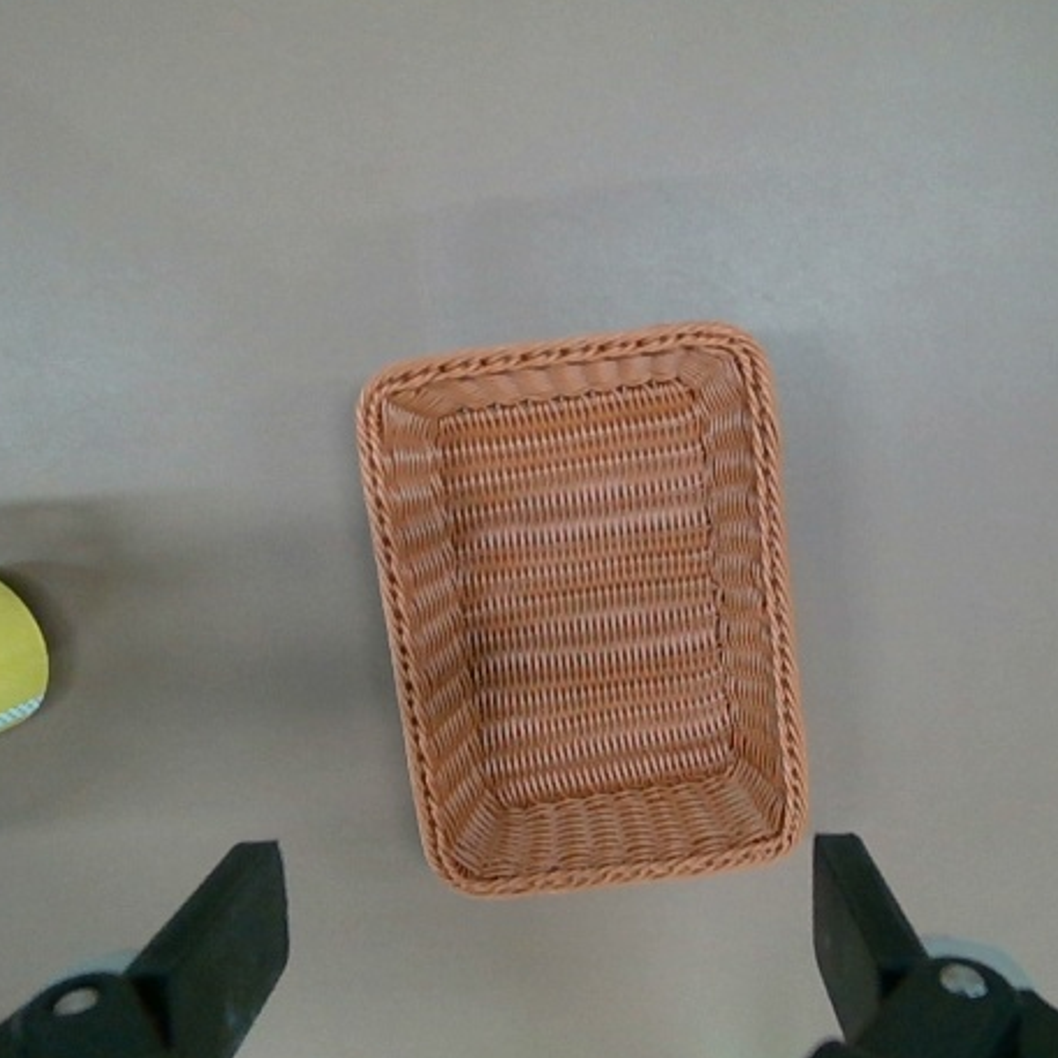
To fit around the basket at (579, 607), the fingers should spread 24.0 cm.
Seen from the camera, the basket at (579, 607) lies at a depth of 59.4 cm.
